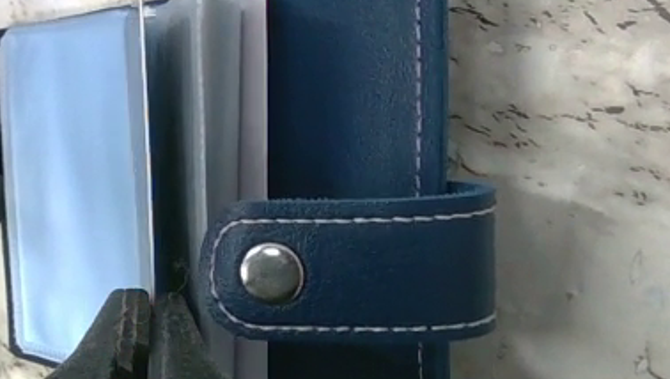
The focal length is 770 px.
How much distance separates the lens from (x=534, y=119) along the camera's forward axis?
14.0 cm

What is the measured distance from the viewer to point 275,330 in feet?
0.39

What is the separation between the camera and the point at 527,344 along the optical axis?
144mm

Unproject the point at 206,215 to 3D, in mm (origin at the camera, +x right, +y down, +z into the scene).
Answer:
(-23, 5, 134)

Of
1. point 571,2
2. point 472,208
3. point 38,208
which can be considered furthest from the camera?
point 38,208

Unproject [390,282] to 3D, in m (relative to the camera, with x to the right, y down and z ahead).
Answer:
(0.007, 0.014, 0.115)

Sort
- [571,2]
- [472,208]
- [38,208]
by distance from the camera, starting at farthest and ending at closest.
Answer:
[38,208]
[571,2]
[472,208]

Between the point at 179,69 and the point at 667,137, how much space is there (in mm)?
79

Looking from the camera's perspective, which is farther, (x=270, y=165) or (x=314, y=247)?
(x=270, y=165)

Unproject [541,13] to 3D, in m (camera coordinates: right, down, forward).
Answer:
(0.033, -0.029, 0.138)

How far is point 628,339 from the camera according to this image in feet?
0.44

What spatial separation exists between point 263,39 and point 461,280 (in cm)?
5.5

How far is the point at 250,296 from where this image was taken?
11.7 centimetres

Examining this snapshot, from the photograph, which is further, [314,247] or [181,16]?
[181,16]

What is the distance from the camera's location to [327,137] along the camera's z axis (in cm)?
13.6

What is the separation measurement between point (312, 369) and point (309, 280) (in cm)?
2.5

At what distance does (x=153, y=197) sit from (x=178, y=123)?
0.02 m

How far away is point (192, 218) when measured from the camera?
5.43 inches

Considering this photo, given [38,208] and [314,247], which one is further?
[38,208]

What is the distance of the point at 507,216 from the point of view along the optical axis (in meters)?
0.14

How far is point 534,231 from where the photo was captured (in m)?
0.14

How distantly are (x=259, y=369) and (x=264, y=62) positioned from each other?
54mm
